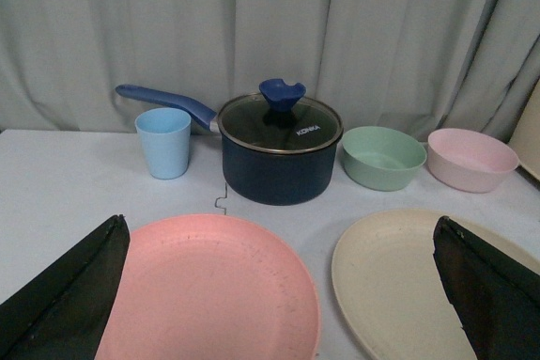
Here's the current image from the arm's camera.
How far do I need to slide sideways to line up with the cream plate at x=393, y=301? It comes to 14.6 cm to the right.
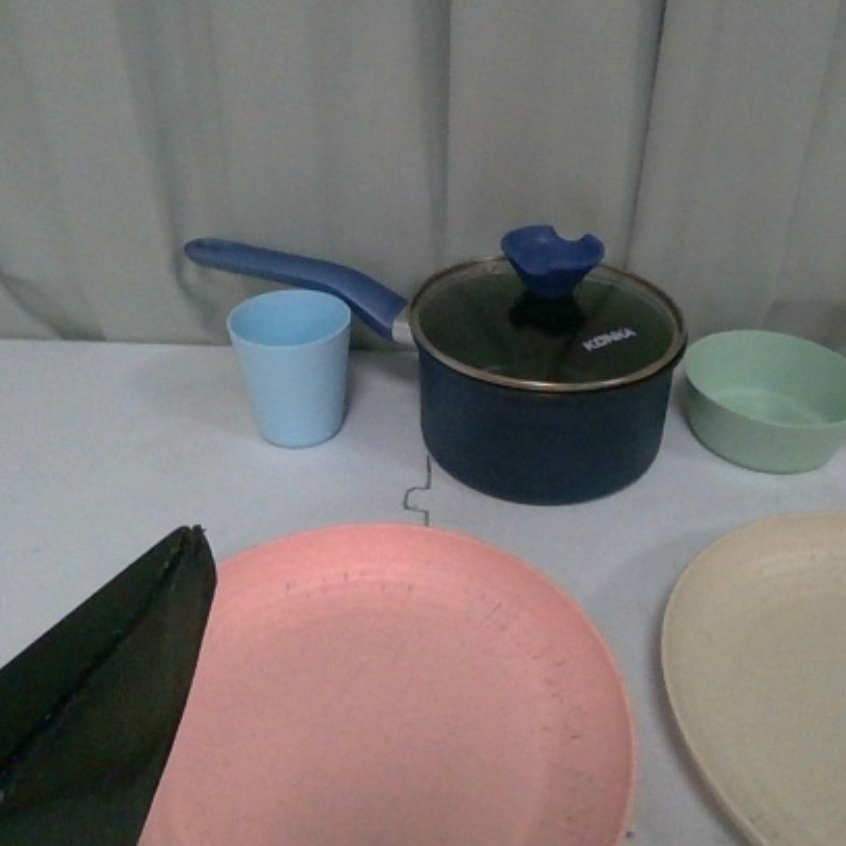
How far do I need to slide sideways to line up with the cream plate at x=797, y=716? It comes to 14.6 cm to the right.
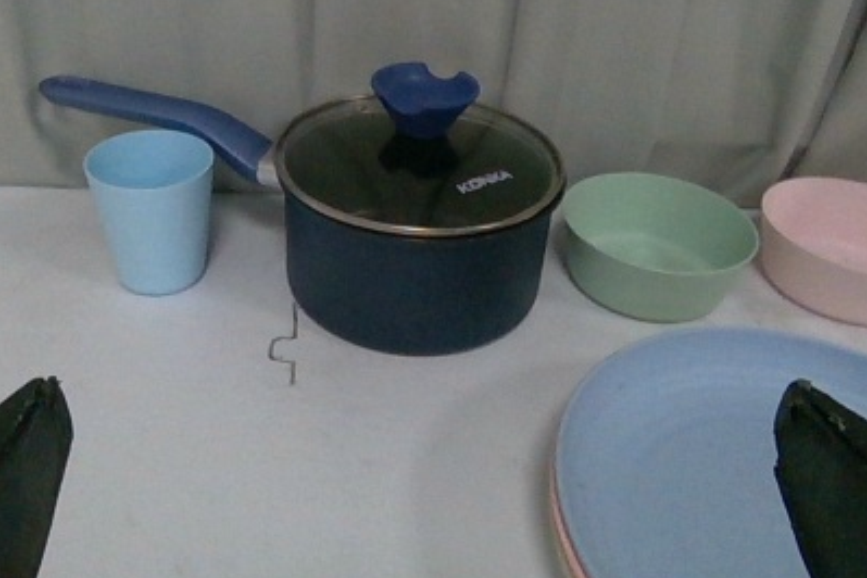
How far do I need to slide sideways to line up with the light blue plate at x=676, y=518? It comes to 15.3 cm to the right.
